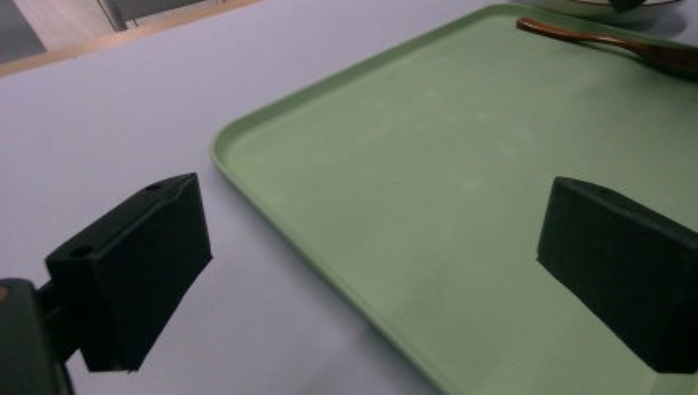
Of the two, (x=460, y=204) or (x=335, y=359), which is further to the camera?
(x=460, y=204)

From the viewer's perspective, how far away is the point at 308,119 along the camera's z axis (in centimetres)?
26.3

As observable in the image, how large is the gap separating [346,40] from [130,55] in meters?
0.222

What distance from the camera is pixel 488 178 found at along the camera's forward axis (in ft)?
0.704

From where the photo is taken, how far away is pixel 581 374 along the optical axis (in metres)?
0.138

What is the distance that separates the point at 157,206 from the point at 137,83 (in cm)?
30.6

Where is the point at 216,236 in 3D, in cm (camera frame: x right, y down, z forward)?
(-7.1, 2.1, 19.3)

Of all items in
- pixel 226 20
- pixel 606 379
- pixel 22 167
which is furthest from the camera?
pixel 226 20

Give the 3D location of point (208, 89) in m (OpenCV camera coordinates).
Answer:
(-0.120, -0.092, 0.306)

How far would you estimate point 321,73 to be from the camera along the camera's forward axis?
0.321m

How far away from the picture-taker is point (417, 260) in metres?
0.176

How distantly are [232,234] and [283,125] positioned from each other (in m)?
0.099

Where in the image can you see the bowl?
(593, 5)

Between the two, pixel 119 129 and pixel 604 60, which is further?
pixel 604 60

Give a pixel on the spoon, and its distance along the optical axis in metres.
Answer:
[665,56], 0.298 metres

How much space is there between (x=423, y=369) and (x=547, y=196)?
12.9cm

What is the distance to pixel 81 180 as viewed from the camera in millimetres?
227

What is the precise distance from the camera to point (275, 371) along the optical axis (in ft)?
0.466

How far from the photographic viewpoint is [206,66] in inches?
13.35
